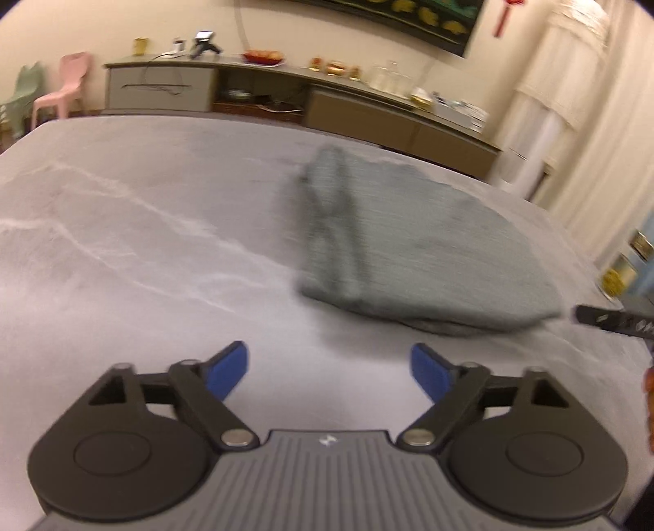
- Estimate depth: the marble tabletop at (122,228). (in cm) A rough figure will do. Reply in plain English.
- Seen from the camera, the marble tabletop at (122,228) lies at a depth of 22 cm.
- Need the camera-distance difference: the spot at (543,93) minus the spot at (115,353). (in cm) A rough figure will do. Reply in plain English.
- The difference in camera distance, the spot at (543,93) minus the spot at (115,353), is 107 cm.
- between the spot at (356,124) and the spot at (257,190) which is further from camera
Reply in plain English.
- Between the spot at (356,124) and the spot at (257,190), the one lying at greater depth is the spot at (356,124).
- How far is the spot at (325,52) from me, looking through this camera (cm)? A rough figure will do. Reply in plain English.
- The camera sees the spot at (325,52) at a depth of 136 cm.
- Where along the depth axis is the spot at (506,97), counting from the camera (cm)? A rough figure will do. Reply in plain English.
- The range from the camera to the spot at (506,97) is 155 cm.
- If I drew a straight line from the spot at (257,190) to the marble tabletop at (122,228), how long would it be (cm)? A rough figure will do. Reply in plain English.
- Taking depth into account, the spot at (257,190) and the marble tabletop at (122,228) are 15 cm apart.
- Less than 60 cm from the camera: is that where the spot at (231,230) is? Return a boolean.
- True
